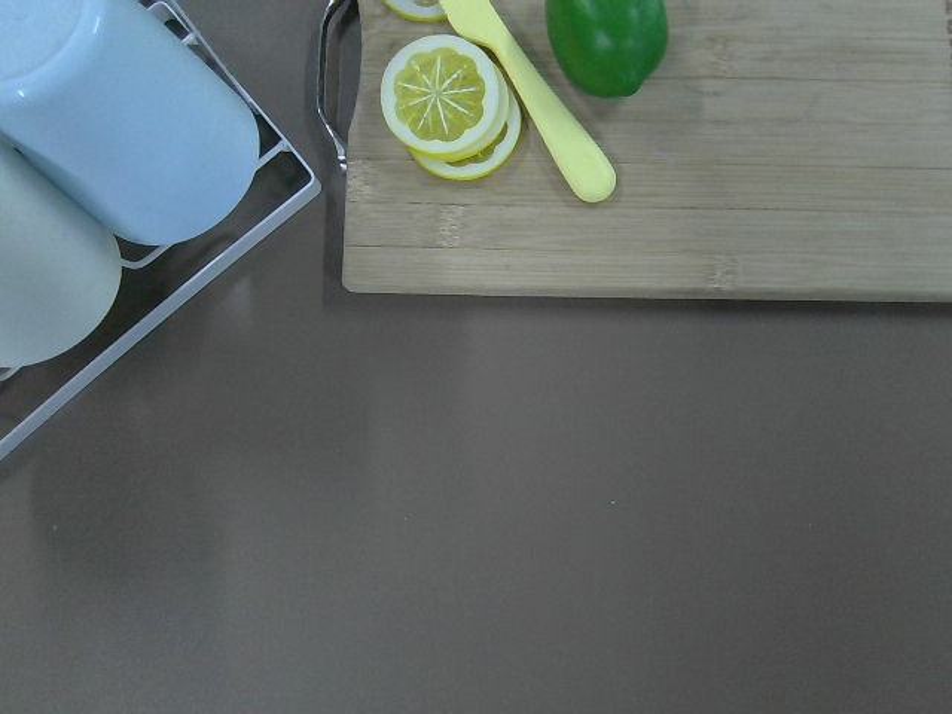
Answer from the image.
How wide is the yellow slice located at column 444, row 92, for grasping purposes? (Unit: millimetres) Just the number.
62
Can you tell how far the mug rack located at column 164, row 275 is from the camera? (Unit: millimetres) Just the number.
355
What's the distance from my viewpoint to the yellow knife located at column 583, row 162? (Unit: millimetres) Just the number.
333
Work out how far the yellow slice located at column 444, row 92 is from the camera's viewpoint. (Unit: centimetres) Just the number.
33.2
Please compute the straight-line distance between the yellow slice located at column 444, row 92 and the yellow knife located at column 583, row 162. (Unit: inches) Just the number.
3.0
